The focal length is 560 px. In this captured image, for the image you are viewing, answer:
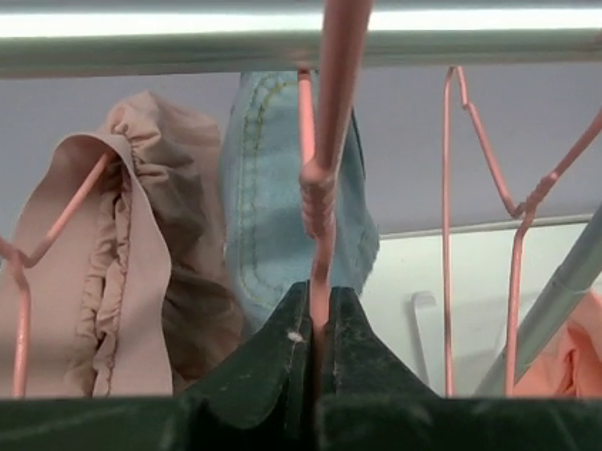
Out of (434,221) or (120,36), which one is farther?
(434,221)

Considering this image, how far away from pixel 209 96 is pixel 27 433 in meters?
0.545

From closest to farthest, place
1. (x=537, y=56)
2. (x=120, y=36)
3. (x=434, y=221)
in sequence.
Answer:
(x=120, y=36)
(x=537, y=56)
(x=434, y=221)

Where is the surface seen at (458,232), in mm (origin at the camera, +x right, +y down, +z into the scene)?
(227, 10, 785)

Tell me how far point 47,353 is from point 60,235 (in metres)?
0.060

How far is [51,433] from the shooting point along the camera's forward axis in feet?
0.109

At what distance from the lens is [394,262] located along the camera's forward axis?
74.8cm

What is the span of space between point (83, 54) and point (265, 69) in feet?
0.153

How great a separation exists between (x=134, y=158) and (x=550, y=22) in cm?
21.8

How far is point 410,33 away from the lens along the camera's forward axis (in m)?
0.162

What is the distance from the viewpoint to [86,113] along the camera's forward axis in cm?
54.9

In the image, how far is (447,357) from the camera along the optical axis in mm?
643

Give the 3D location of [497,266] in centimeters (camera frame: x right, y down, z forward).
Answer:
(27.1, 5.7, 74.9)

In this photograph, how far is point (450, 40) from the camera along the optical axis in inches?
6.50

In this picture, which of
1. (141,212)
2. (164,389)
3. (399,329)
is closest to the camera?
(164,389)

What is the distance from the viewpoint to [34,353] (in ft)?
0.922

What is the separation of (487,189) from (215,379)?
0.707 meters

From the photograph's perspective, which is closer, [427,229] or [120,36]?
[120,36]

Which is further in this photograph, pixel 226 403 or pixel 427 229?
pixel 427 229

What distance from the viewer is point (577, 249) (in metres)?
0.295

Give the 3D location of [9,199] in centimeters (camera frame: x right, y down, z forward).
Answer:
(-31.6, -2.8, 63.0)

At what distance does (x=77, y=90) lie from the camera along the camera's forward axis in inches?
20.72

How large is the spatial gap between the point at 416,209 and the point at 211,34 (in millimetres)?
632
